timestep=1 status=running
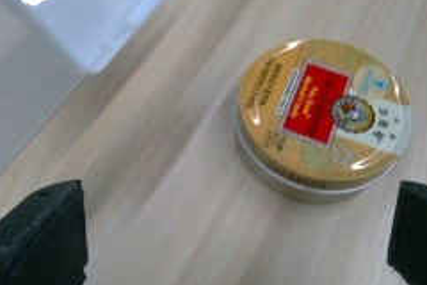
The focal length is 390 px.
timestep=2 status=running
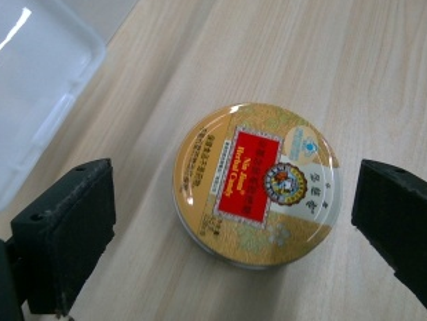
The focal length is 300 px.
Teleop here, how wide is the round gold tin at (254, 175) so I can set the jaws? 6.7 centimetres or so.
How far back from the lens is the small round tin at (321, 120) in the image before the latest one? That's 15.1 centimetres.
